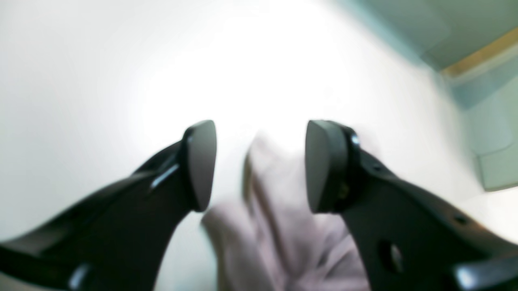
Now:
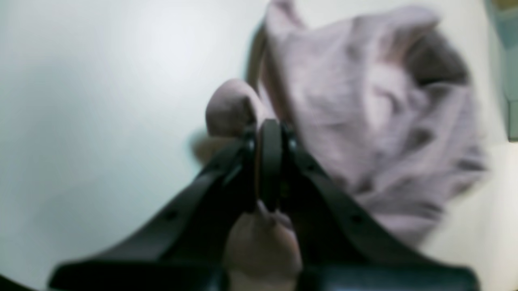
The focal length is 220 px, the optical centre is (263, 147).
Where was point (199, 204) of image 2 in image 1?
on the gripper
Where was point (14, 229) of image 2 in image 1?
out of view
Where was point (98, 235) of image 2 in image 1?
out of view
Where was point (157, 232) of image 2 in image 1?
on the gripper
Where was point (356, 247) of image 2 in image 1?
on the gripper
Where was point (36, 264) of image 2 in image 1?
out of view
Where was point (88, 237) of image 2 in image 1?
out of view
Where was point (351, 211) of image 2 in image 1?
on the gripper
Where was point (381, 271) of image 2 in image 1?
on the gripper
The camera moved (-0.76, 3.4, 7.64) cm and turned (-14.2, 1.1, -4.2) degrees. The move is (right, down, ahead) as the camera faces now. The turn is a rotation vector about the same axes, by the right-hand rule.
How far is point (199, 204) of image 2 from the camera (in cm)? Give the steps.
In image 1: it moves with the camera, so can't triangulate
Estimated depth ≈ 6.8 cm
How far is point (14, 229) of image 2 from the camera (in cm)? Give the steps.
In image 1: out of view, so can't triangulate
Estimated depth ≈ 10.2 cm
